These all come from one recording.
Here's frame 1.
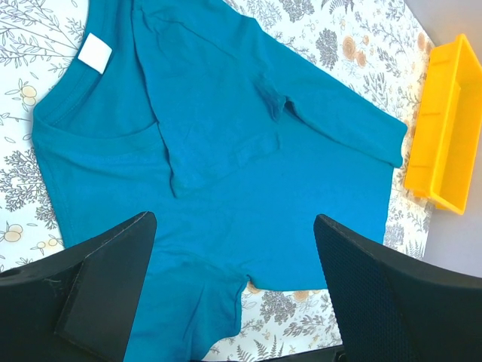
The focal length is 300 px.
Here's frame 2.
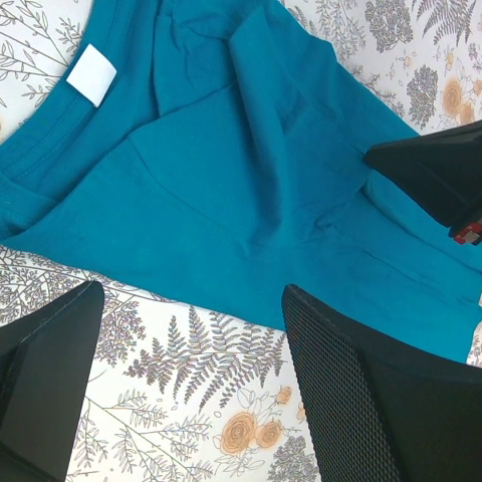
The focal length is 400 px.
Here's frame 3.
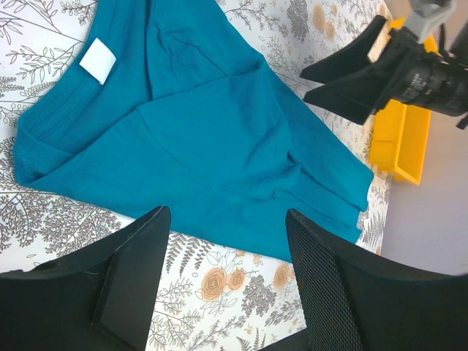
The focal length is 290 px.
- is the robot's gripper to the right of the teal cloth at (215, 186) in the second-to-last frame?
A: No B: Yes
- A
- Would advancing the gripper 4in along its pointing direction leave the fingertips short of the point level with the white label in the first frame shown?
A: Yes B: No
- A
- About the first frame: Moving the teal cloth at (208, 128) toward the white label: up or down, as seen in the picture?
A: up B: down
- A
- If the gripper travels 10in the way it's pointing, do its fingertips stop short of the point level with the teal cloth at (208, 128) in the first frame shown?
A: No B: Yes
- A
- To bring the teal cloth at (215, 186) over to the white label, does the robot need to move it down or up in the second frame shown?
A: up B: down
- A
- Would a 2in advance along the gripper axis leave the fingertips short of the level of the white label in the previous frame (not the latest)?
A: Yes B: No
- A
